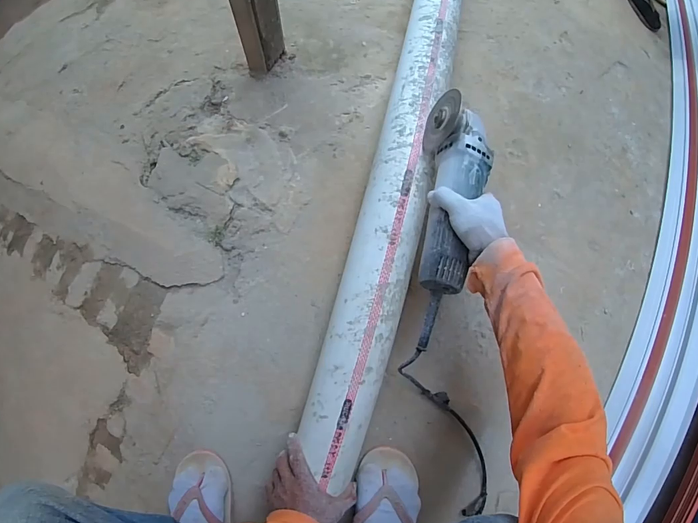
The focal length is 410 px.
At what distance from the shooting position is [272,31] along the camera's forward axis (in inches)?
23.10

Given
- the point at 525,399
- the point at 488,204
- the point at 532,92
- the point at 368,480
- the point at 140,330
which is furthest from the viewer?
the point at 532,92

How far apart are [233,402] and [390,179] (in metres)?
0.392

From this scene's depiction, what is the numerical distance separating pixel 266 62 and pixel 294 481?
2.125 ft

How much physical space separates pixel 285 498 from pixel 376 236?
35.0cm

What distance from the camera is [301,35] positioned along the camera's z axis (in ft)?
2.297

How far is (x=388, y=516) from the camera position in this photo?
1.615 feet

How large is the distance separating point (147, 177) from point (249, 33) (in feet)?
0.959

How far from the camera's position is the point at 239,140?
0.631m

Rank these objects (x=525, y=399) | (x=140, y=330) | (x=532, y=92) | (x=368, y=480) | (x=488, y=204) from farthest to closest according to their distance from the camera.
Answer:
(x=532, y=92) → (x=140, y=330) → (x=368, y=480) → (x=488, y=204) → (x=525, y=399)

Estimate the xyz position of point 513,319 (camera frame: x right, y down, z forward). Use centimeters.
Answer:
(16.5, 5.3, 38.1)

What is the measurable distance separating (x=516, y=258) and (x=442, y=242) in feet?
0.304

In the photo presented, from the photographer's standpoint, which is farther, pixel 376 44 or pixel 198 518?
pixel 376 44

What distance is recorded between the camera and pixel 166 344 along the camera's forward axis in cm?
58.8

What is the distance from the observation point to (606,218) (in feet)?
2.100

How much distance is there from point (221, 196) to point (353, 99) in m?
0.281

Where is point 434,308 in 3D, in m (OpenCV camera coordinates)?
(0.100, 0.053, 0.468)

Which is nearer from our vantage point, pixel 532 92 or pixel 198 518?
pixel 198 518

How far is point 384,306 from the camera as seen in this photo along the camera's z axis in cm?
50.6

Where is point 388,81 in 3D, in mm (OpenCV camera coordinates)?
(77, -327, 688)

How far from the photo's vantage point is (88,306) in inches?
23.48

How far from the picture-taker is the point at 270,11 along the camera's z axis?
54.4 centimetres

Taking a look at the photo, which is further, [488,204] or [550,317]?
[488,204]
